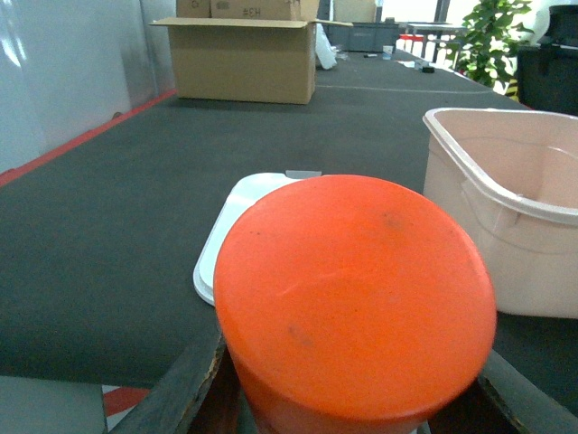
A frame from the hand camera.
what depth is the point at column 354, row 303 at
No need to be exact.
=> 60 mm.
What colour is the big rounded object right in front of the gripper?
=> The rounded object is orange.
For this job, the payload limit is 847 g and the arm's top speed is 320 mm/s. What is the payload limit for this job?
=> The payload limit is 847 g.
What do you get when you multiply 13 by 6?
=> Multiplying 13 by 6 gives 78.
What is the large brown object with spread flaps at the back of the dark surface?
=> It is an open cardboard box.
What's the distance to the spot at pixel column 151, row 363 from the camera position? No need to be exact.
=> 361 mm.
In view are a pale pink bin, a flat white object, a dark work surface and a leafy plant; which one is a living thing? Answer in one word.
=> Plant
